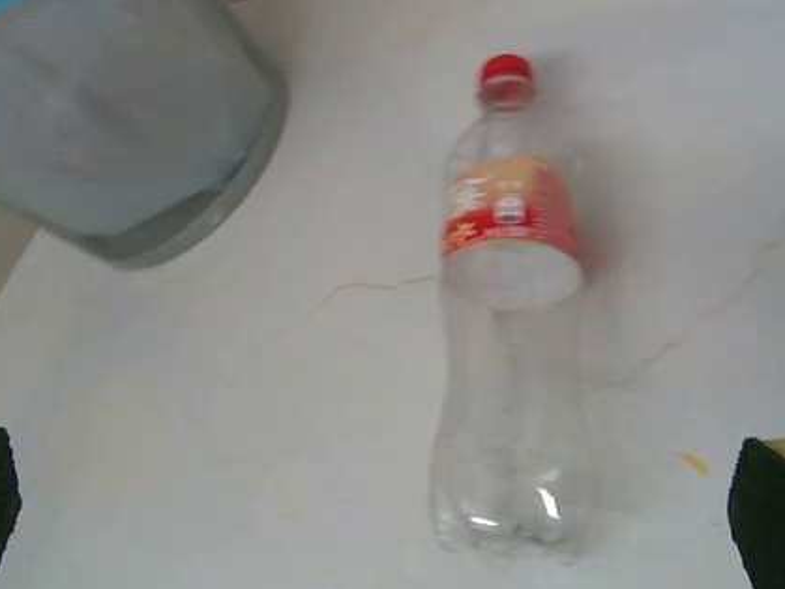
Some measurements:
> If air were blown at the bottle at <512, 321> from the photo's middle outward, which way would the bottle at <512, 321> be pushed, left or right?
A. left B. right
B.
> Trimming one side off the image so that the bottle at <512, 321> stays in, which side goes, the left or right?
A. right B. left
B.
